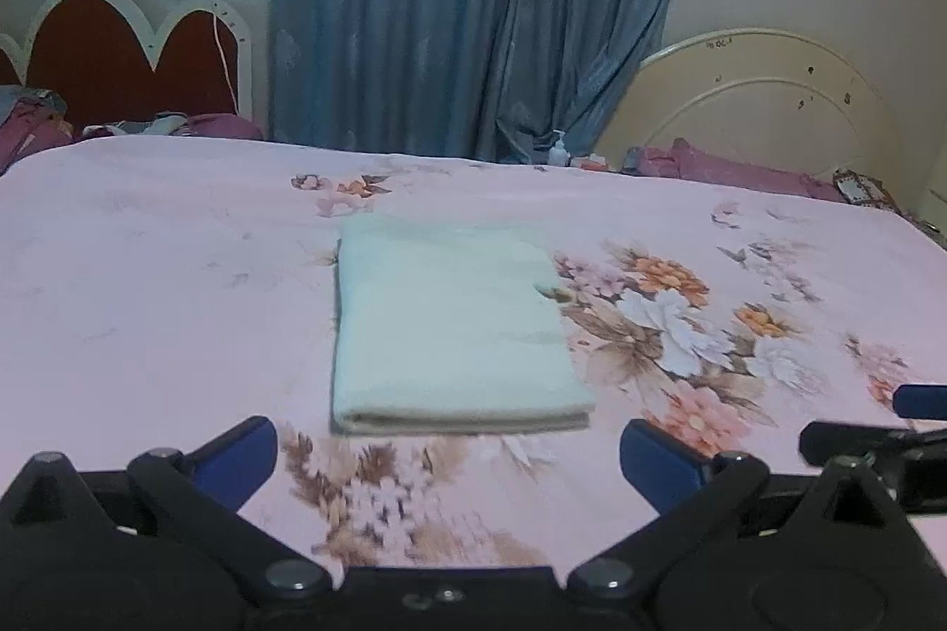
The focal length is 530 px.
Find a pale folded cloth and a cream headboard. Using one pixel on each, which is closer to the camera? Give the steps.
Pale folded cloth: at (450, 327), depth ≈ 46.5 cm
Cream headboard: at (770, 101), depth ≈ 177.2 cm
Compare the depths: 46.5 < 177.2
Closer to the camera: pale folded cloth
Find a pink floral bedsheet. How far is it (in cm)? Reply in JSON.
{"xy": [110, 299], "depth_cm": 46.1}
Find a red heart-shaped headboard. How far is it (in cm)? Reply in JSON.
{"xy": [110, 65], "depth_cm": 153.4}
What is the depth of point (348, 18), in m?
1.558
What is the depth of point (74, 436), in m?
0.325
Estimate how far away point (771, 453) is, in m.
0.373
